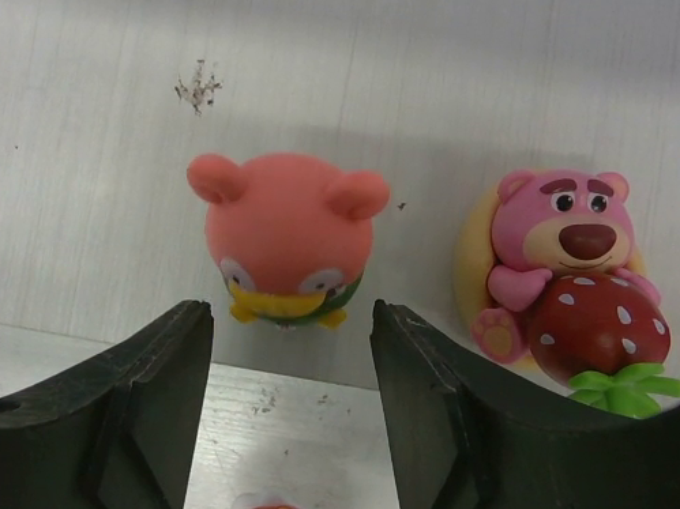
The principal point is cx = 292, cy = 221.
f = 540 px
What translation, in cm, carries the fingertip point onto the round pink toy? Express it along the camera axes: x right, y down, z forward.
(0.1, -1.4, -1.9)

